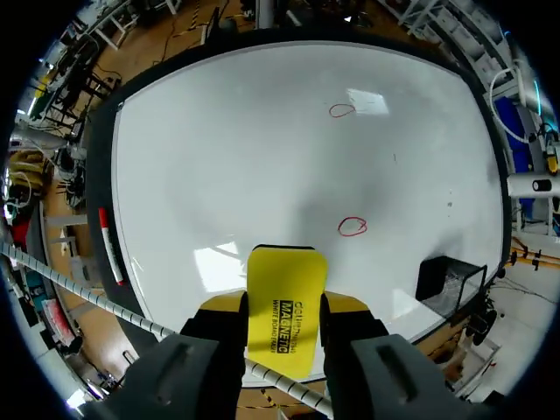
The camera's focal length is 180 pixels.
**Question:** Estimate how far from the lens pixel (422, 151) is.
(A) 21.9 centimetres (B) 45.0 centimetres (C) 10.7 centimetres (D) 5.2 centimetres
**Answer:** A

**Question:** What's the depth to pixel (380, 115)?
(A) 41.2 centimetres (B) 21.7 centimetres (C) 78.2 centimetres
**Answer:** B

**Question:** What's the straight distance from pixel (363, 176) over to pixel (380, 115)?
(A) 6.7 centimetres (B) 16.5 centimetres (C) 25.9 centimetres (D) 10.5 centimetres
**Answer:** D

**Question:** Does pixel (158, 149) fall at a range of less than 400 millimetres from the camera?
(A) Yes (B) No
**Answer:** A

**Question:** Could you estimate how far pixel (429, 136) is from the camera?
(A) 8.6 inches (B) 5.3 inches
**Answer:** A

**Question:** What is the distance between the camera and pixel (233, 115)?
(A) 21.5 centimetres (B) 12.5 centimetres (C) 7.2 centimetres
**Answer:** A

